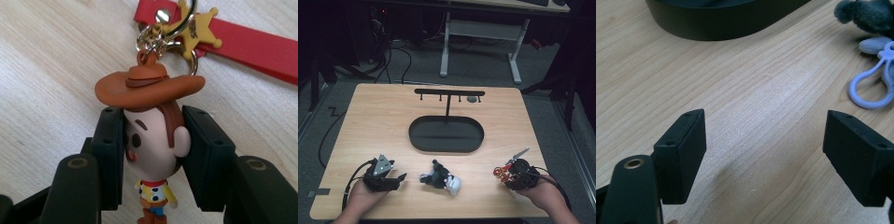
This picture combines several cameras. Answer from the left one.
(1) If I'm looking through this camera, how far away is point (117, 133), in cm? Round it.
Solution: 8 cm.
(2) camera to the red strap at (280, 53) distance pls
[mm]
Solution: 120 mm.
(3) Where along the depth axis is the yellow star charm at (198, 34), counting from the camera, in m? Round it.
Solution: 0.12 m.
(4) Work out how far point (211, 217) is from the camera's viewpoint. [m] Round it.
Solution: 0.13 m.
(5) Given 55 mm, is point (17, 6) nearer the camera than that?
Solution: No.
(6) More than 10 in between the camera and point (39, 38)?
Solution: No.
